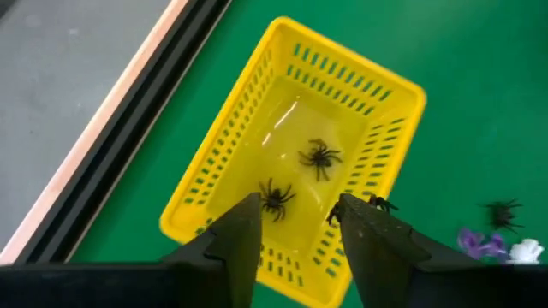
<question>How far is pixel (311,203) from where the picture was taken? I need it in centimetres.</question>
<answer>21.6 cm</answer>
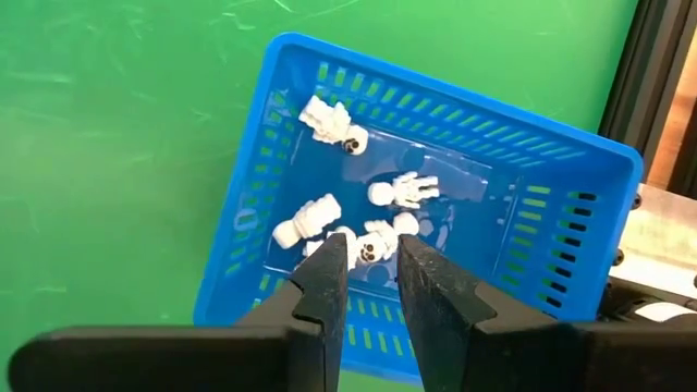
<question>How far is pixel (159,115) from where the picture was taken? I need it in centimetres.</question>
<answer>17.4 cm</answer>
